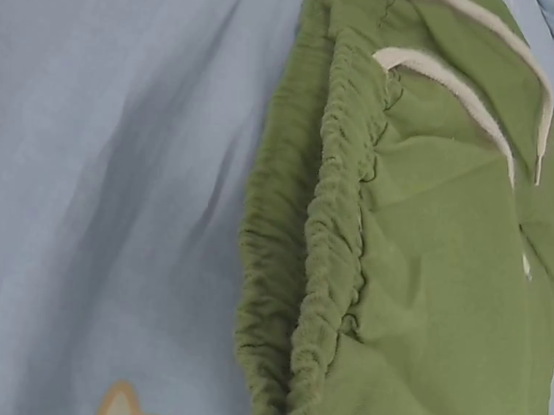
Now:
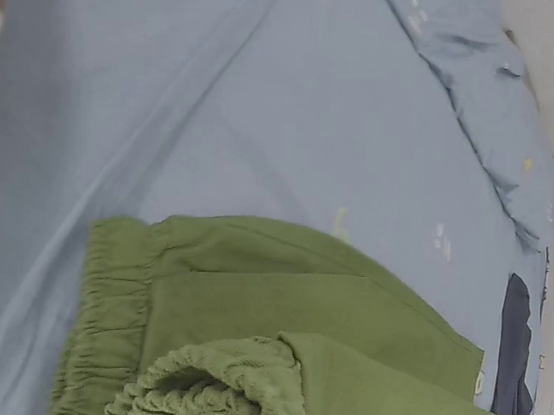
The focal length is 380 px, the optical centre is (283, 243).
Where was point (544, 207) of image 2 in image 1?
out of view
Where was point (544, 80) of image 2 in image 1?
out of view
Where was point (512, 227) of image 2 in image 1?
out of view
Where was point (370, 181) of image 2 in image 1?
out of view
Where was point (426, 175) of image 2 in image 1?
out of view
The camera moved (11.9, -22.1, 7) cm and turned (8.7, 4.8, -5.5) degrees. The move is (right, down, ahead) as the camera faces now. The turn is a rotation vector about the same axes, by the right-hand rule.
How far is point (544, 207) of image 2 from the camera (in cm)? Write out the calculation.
Same point in image 1: out of view, so can't triangulate
Depth by eye ≈ 71.0 cm
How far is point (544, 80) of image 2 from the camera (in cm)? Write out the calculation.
Same point in image 1: out of view, so can't triangulate
Depth by eye ≈ 135.6 cm
